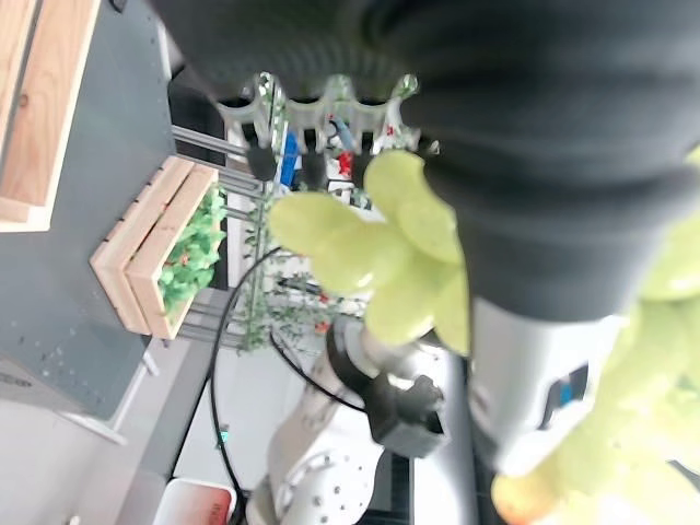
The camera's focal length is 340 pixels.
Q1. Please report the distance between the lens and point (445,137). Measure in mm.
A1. Point (445,137) sits about 64 mm away.

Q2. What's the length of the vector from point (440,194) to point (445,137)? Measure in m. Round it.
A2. roughly 0.01 m

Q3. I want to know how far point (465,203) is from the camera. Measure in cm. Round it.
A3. Roughly 6 cm.

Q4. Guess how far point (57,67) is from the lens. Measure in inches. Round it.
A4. It's about 15 in away.

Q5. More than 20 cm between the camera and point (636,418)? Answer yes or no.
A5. no

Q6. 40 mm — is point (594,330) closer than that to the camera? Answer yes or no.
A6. no

